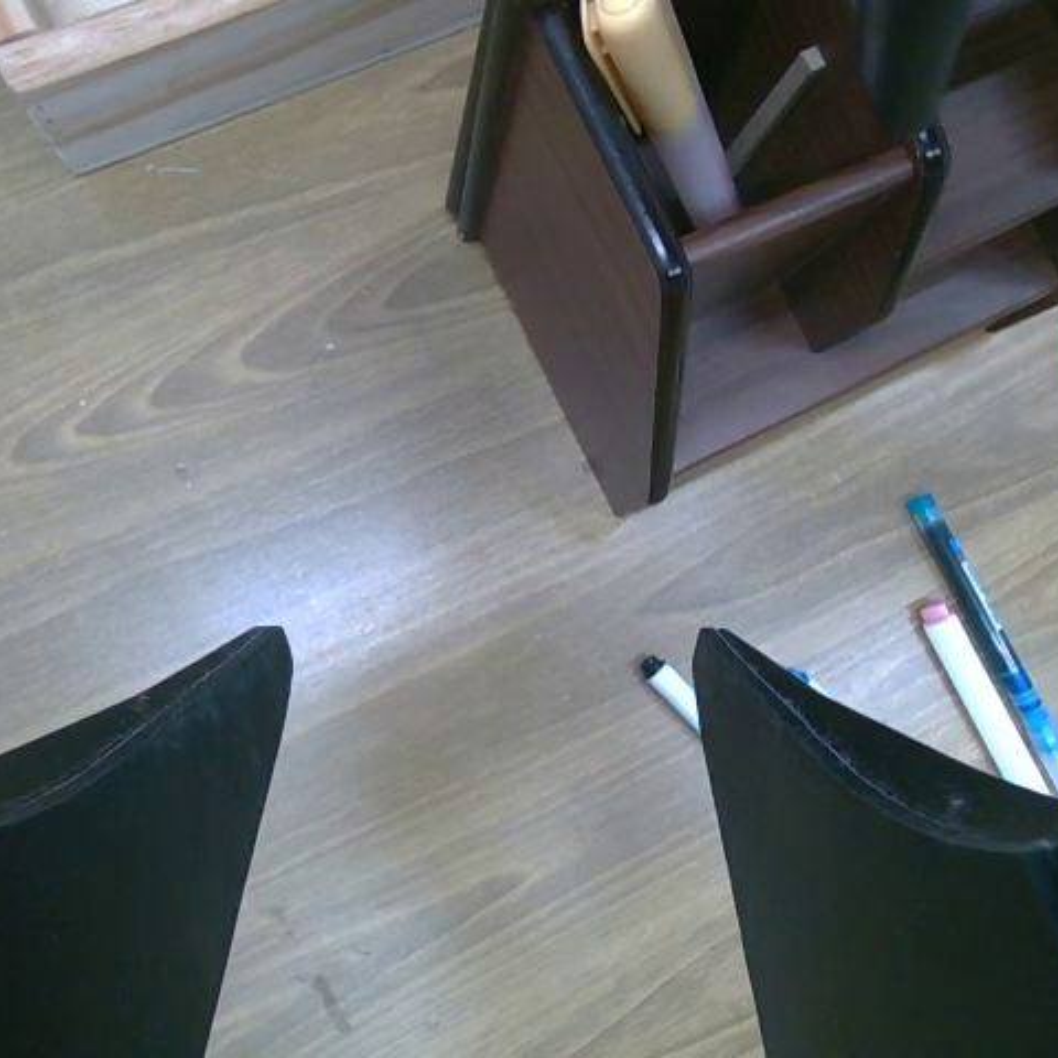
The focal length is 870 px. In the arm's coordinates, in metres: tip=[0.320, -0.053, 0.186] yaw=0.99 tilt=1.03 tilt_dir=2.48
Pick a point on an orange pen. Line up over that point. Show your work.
Orange pen: at (642, 67)
Going straight down, the gripper lands at: (453, 661)
Error right in the image: about 0.036 m
Error up in the image: about 0.133 m
Image right, in the arm's axes = (cos(yaw), sin(yaw)) = (cos(0.99), sin(0.99)) = (0.549, 0.836)
Image up, in the arm's axes = (-sin(yaw), cos(yaw)) = (-0.836, 0.549)
Move = error right * image right + error up * image up = 0.036 * (0.549, 0.836) + 0.133 * (-0.836, 0.549) = (-0.091, 0.103) m
New position = tip + move = (0.320, -0.053) + (-0.091, 0.103) = (0.229, 0.050) m
Distance to move = sqrt((-0.091)^2 + 0.103^2) = 0.137 m
Lined up already (within 0.02 m)? 0.137 >= 0.02, so no
